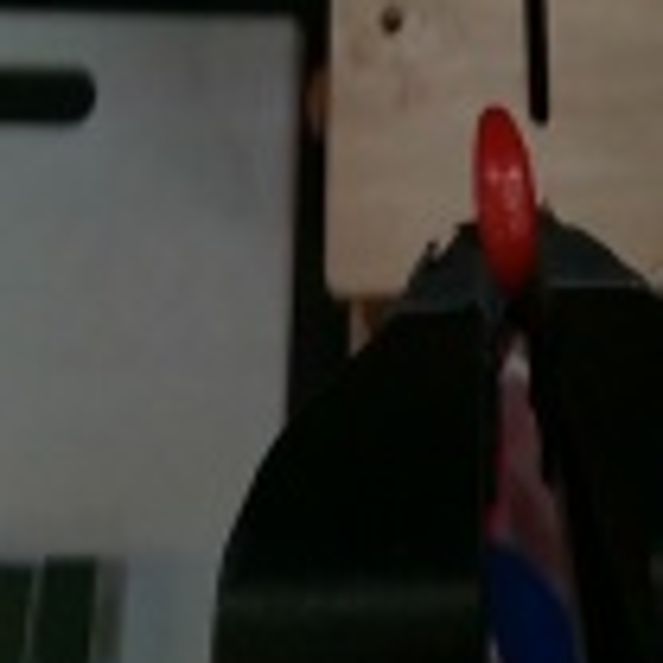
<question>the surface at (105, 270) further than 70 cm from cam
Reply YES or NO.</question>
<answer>NO</answer>
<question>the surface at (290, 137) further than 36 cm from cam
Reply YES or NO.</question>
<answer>YES</answer>
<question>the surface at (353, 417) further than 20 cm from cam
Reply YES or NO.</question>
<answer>NO</answer>
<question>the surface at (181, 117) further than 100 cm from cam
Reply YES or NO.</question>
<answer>NO</answer>
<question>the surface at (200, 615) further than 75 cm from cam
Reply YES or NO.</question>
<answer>NO</answer>
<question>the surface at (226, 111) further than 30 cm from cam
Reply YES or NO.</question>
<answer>YES</answer>
